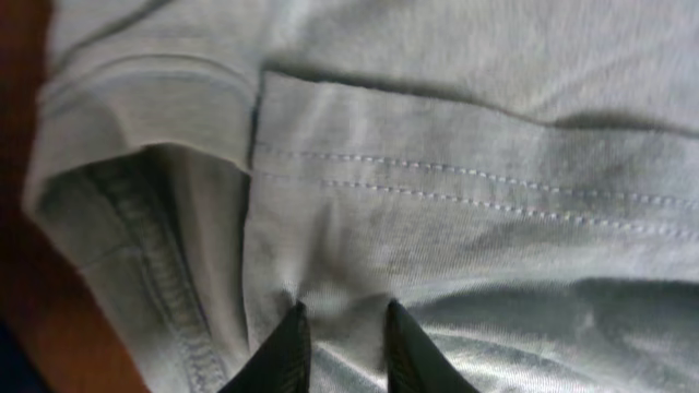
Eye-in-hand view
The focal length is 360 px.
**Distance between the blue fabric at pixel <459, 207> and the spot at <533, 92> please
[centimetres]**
3.5 cm

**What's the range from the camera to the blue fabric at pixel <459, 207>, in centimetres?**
9.4 cm

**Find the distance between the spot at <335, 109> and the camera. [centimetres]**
9.4 cm

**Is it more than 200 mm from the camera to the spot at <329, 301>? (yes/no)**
No

